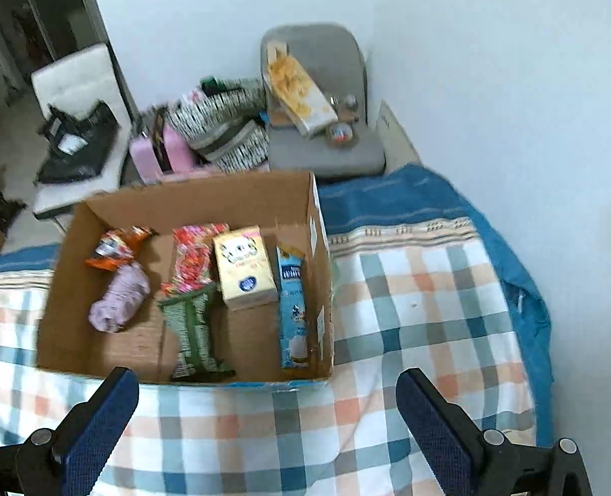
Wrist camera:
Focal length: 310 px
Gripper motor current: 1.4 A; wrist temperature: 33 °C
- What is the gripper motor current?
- The gripper motor current is 1.4 A.
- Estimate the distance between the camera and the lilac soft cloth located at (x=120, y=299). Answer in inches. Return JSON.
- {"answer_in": 13.0}
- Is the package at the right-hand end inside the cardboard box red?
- No, it's blue.
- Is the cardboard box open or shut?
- The cardboard box is open.
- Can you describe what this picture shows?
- A robot gripper is over a bed with a checked cloth, where a cardboard box holds several packaged items, with chairs and bags behind it.
